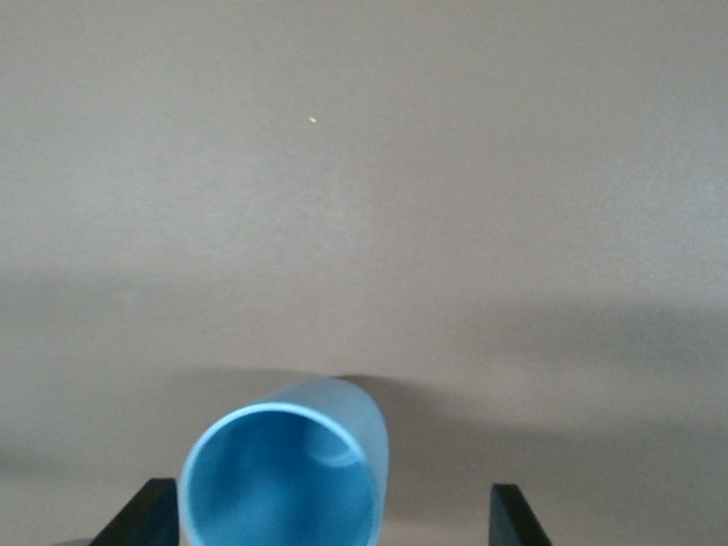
For alignment with the small light-blue tapered cup, would you move the gripper left or right?
1: left
2: right
-> 1
Tell me how much farther the gripper must advance to line up with the small light-blue tapered cup.
1: 110 mm
2: 58 mm
-> 1
